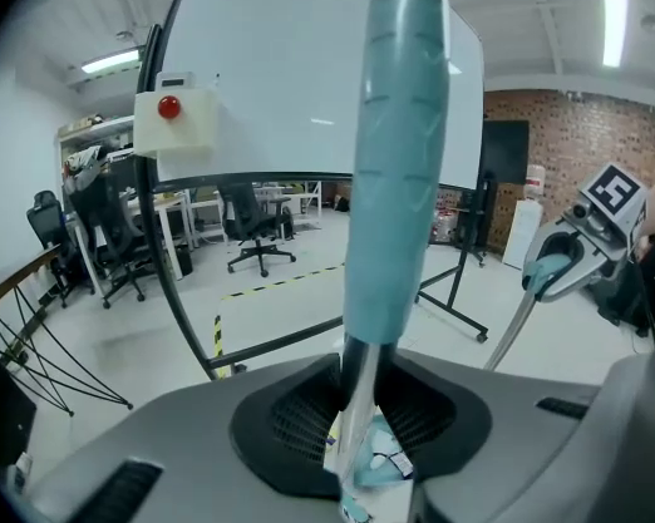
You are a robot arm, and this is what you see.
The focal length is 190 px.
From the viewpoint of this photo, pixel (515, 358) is seventy centimetres away.
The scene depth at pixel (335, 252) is two hundred nineteen centimetres.
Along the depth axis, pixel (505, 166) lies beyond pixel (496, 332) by forty-five centimetres.
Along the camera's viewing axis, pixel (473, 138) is sixty-one centimetres out.
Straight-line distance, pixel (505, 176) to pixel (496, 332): one hundred sixty-five centimetres.
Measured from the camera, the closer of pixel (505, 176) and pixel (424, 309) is pixel (424, 309).
